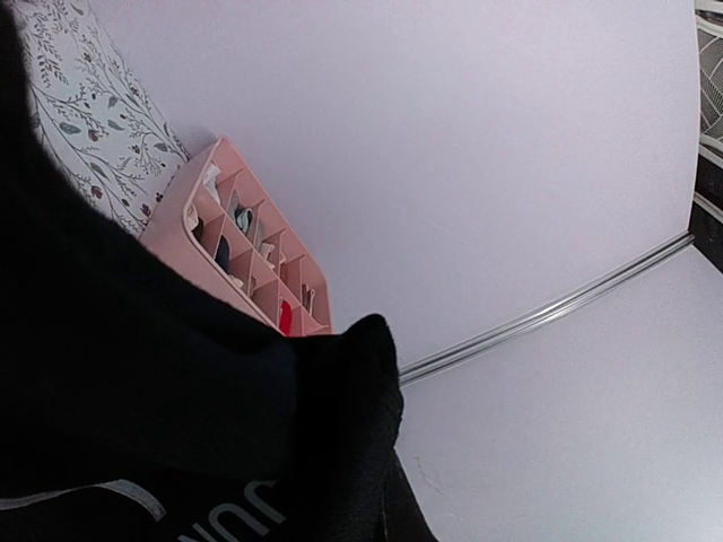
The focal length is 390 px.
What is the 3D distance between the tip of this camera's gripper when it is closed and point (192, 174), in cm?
38.6

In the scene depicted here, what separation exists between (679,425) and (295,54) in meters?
0.902

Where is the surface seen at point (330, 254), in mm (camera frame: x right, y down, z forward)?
(-58, -23, 668)

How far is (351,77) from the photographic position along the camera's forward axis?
49.4 cm

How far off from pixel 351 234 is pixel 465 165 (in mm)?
223

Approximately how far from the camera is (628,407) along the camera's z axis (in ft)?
1.942

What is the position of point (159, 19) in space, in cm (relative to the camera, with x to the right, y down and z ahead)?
(-27.9, -34.0, 40.0)

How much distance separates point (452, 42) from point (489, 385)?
672 millimetres

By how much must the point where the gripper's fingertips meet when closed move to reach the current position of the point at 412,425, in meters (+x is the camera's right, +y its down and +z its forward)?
(0.107, 0.294, 0.702)

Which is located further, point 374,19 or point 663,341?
point 663,341

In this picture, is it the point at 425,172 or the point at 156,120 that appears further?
the point at 425,172

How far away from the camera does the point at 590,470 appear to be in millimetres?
549

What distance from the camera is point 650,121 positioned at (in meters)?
0.564

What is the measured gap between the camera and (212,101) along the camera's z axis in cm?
48.5

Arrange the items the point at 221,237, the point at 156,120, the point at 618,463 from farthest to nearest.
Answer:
the point at 618,463 → the point at 156,120 → the point at 221,237

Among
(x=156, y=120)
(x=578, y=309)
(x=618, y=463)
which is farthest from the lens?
(x=578, y=309)

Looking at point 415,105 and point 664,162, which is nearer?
point 415,105

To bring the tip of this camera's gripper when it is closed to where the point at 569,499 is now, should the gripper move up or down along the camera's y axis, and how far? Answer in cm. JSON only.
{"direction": "down", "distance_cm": 36.0}

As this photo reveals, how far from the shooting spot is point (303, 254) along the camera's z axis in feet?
2.021

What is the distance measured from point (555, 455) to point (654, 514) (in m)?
0.231

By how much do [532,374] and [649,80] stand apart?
642 millimetres

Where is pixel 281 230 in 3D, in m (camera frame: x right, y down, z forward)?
(-0.126, -0.057, 0.581)

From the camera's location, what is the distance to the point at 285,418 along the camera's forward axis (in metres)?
0.057

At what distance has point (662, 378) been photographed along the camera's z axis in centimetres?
58.9

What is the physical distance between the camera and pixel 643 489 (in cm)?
47.0

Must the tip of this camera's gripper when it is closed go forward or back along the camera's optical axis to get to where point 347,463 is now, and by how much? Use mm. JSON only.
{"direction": "back", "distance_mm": 38}

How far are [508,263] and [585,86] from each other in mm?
372
